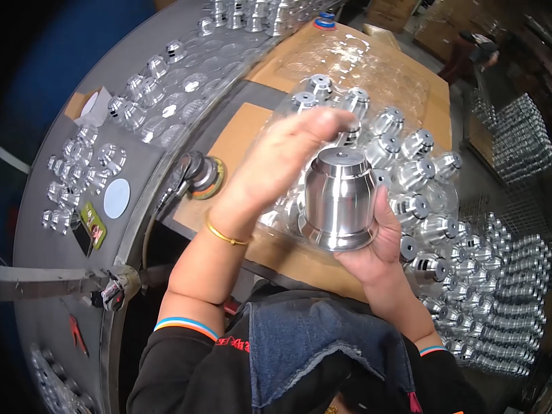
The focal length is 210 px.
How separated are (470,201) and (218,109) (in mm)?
1880

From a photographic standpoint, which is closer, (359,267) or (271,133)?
(271,133)

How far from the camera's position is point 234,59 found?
64.0 centimetres

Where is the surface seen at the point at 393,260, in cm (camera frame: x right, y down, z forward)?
(12.8, 5.8, 20.4)

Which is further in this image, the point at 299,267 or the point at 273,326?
the point at 299,267

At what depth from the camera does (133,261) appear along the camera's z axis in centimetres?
52.2

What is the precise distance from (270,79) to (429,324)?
0.798 m

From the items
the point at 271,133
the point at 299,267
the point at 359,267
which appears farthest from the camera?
the point at 299,267

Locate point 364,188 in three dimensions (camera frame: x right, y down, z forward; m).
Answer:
(0.084, -0.019, 0.192)

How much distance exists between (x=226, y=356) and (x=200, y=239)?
125 mm

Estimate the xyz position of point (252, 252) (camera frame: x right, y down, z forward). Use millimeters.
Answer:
(-57, 108, 503)

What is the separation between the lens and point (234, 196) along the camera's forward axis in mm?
186

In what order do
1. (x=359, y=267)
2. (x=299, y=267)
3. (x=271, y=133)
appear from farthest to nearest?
(x=299, y=267)
(x=359, y=267)
(x=271, y=133)

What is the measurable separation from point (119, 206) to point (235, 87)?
512mm

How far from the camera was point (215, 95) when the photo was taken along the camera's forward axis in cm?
60.2

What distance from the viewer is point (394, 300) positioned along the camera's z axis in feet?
0.710

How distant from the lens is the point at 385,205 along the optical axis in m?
0.192

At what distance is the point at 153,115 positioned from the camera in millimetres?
567

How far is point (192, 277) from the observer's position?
22.9 cm

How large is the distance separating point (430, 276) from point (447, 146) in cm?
60.1

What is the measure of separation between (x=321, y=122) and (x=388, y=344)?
22.6 cm

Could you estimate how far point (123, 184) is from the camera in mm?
508
